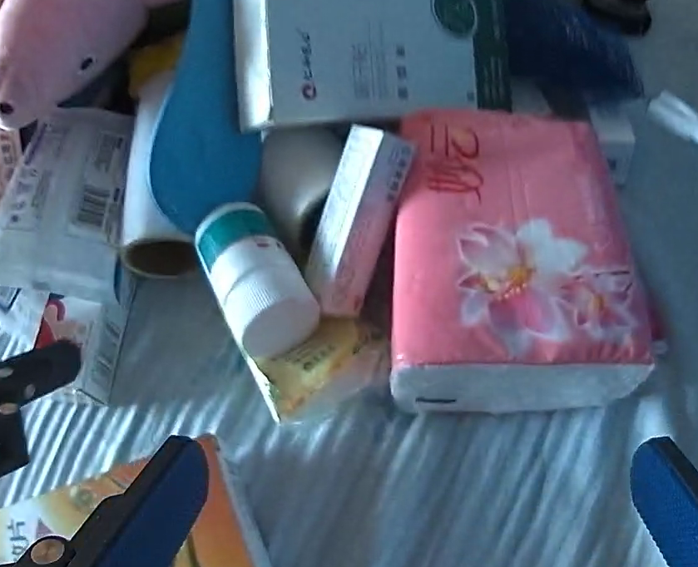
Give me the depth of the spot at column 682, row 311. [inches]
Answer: It's 7.9 inches away.
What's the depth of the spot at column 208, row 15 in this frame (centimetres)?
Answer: 19.9 centimetres, roughly.
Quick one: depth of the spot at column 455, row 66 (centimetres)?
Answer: Maybe 23.0 centimetres.
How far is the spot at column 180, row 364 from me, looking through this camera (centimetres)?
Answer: Close to 22.1 centimetres.
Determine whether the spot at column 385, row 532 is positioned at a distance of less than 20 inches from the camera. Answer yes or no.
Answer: yes
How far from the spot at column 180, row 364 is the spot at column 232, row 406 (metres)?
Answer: 0.033 metres or so.
